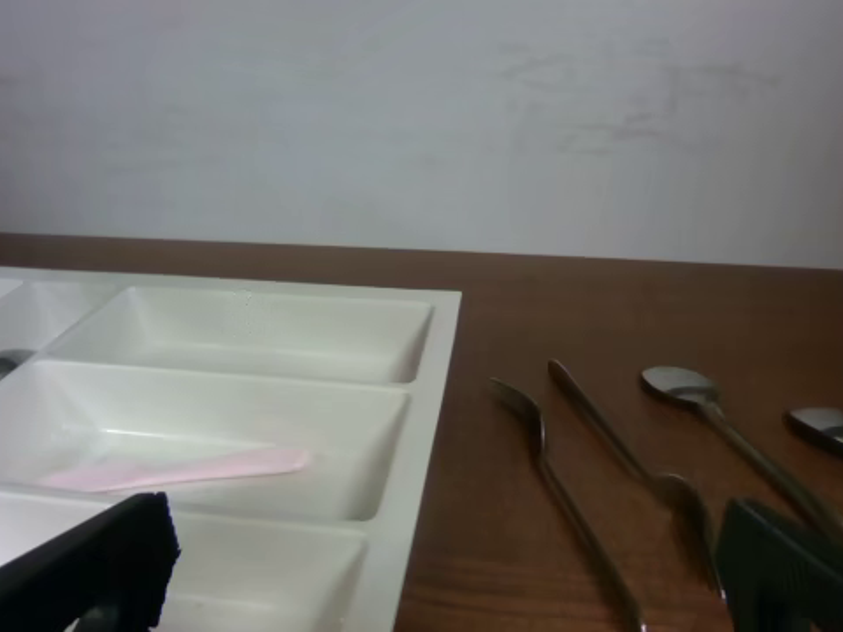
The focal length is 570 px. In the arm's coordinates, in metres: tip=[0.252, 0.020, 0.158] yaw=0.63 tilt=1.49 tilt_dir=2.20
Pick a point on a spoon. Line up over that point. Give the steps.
Spoon: at (684, 387)
Where the gripper would land: below the picture
Offset right in the picture ≈ 0.172 m
Offset up in the picture ≈ 0.262 m
Picture right, in the arm's axes = (cos(yaw), sin(yaw)) = (cos(0.63), sin(0.63)) = (0.808, 0.589)
Picture up, in the arm's axes = (-sin(yaw), cos(yaw)) = (-0.589, 0.808)
Move = offset right × picture right + offset up × picture up = 0.172 × (0.808, 0.589) + 0.262 × (-0.589, 0.808) = (-0.015, 0.313) m
New position = tip + move = (0.252, 0.020) + (-0.015, 0.313) = (0.237, 0.333) m
Length of the move = √((-0.015)² + 0.313²) = 0.313 m
Lined up before the move (within 0.02 m)? 0.313 ≥ 0.02, so no
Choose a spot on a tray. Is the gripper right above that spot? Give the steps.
Tray: at (181, 387)
Where the gripper would land: below the picture
Offset right in the picture ≈ -0.159 m
Offset up in the picture ≈ 0.216 m
Picture right, in the arm's axes = (cos(yaw), sin(yaw)) = (cos(0.63), sin(0.63)) = (0.808, 0.589)
Picture up, in the arm's axes = (-sin(yaw), cos(yaw)) = (-0.589, 0.808)
Move = offset right × picture right + offset up × picture up = -0.159 × (0.808, 0.589) + 0.216 × (-0.589, 0.808) = (-0.256, 0.081) m
New position = tip + move = (0.252, 0.020) + (-0.256, 0.081) = (-0.004, 0.101) m
Length of the move = √((-0.256)² + 0.081²) = 0.269 m
Lined up (within 0.02 m)? 0.269 ≥ 0.02, so no
